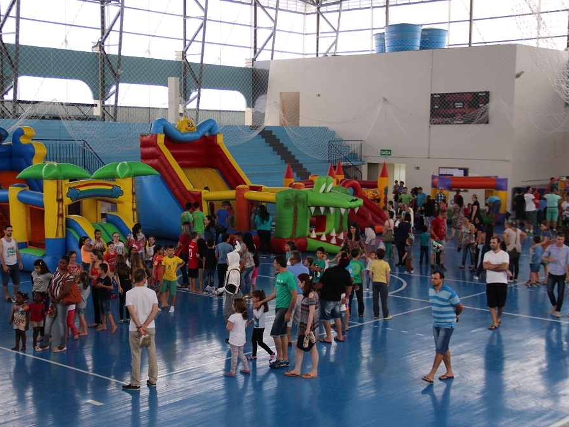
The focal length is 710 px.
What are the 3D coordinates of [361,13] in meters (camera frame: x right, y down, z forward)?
(3.33, -8.63, 30.66)

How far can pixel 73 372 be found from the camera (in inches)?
326

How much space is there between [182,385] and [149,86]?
20.3 m

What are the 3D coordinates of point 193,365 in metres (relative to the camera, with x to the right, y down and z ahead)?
(-1.11, 1.86, 8.65)

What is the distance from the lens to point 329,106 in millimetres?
29395

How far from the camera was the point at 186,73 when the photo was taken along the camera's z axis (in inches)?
1087

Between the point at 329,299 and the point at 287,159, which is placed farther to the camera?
the point at 287,159

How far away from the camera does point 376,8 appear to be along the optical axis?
30.3 metres

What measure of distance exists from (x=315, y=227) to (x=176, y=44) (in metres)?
13.1

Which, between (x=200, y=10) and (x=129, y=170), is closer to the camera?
(x=129, y=170)

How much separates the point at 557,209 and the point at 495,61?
20.7 ft

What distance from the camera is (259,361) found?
8855mm

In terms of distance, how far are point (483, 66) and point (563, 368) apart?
17957mm

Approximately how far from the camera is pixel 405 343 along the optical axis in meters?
9.72

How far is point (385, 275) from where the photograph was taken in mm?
10574

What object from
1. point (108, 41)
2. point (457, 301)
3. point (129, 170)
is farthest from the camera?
point (108, 41)

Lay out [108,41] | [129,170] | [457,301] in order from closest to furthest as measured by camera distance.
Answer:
[457,301], [129,170], [108,41]

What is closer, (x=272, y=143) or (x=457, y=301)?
(x=457, y=301)

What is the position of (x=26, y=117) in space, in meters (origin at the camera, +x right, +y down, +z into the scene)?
(-7.17, -2.68, 19.60)

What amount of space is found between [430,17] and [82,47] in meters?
13.8

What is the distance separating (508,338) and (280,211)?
708 centimetres

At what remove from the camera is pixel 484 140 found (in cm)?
2516

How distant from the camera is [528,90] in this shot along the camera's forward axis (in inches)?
977
